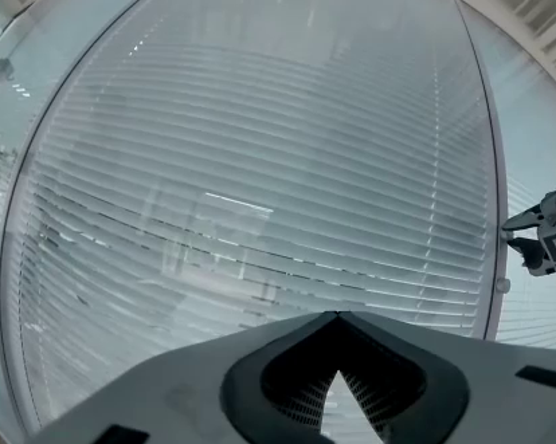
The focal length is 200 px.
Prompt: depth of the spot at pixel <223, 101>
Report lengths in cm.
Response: 29.6 centimetres.

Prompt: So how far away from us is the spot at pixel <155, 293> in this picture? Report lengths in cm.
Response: 25.9 centimetres.

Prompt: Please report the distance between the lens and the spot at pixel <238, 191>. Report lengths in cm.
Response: 27.4 centimetres.

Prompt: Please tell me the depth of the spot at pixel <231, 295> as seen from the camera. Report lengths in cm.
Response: 25.7 centimetres.

